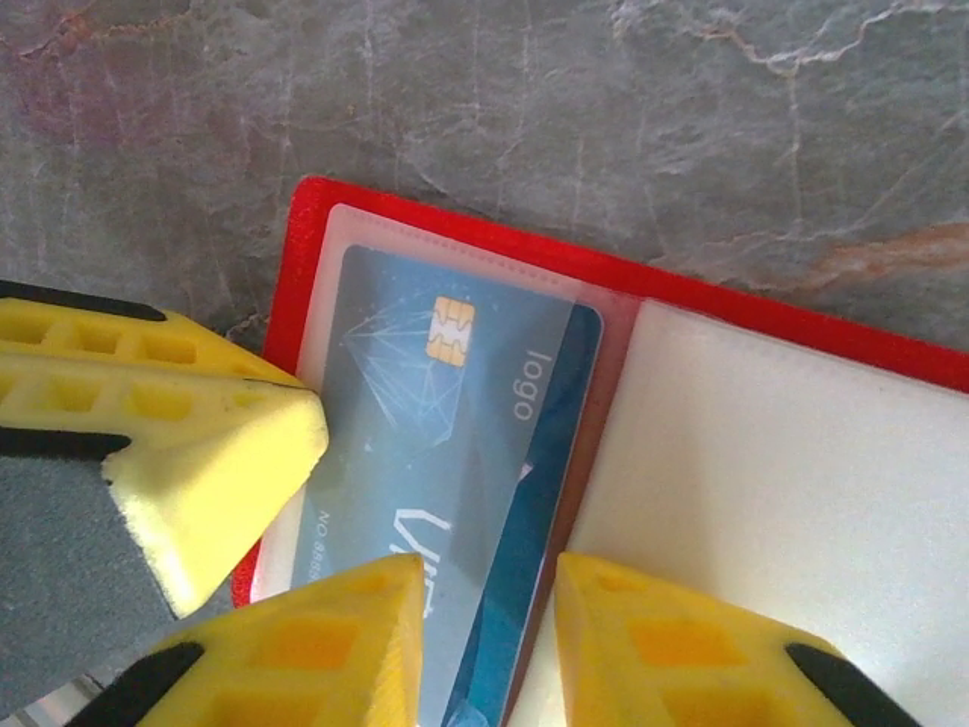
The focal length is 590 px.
### Is the blue-grey VIP card at (x=442, y=356) still farther away than 60 mm along the line the tool tip is pointing? (yes/no)
no

### Gripper needs to face the blue-grey VIP card at (x=442, y=356). What's the shift across and up/down (mm)? Answer in a sentence.
Move the gripper 9 mm left and 26 mm up.

